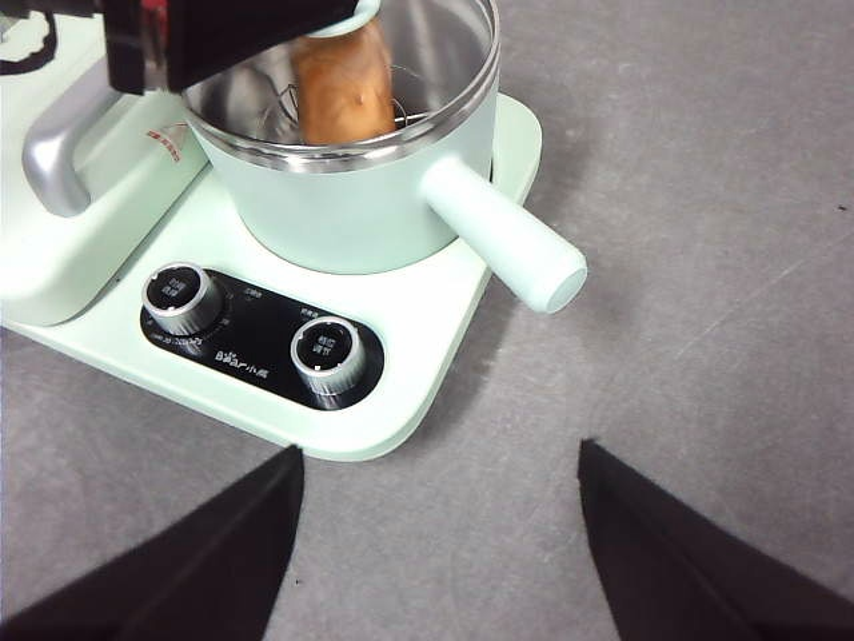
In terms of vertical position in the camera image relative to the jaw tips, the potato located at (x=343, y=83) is further up.
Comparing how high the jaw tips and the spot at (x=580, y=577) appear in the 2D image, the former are higher.
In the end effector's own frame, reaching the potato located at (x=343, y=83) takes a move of 0.04 metres left, 0.07 metres up and 0.20 metres forward.
